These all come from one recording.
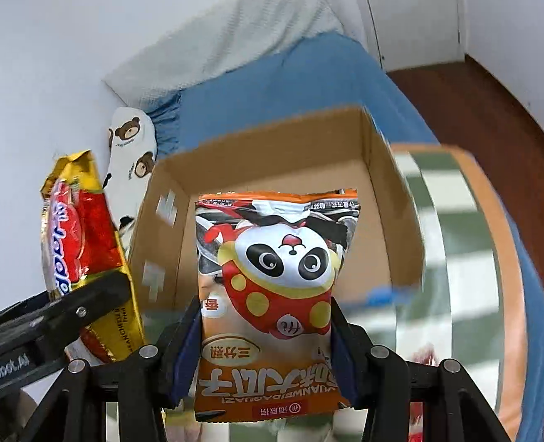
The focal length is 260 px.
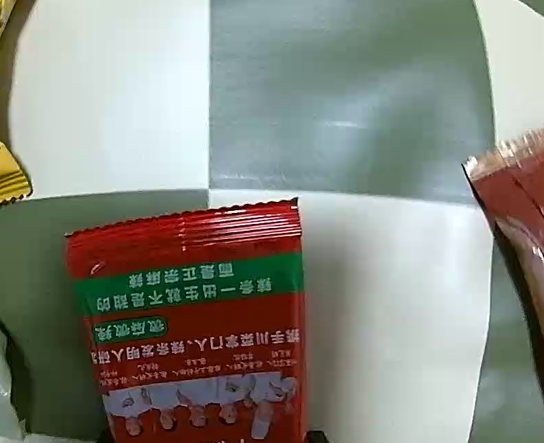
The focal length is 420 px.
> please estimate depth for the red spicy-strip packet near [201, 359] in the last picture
8.9 cm from the camera.
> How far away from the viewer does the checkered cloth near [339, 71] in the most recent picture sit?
Close to 10.9 cm.
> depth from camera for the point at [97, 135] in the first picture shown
It's 115.1 cm away.
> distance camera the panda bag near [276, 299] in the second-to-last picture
I'd estimate 9.8 cm.
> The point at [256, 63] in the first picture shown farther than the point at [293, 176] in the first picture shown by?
Roughly 87.3 cm farther from the camera.
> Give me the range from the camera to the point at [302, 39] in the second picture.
The point at [302, 39] in the second picture sits about 11.0 cm away.
